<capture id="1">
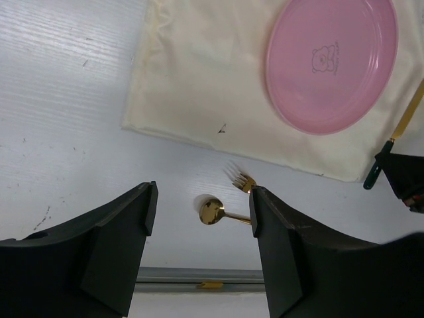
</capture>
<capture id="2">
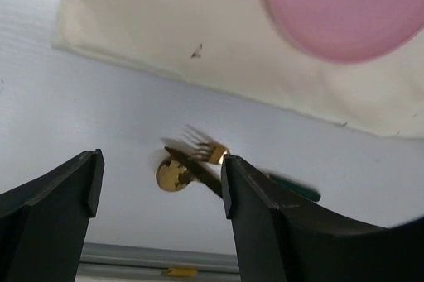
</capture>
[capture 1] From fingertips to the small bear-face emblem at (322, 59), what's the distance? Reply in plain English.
Roughly 29.8 cm.

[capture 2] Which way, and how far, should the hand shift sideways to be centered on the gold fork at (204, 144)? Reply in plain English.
Looks like 3.8 cm to the right.

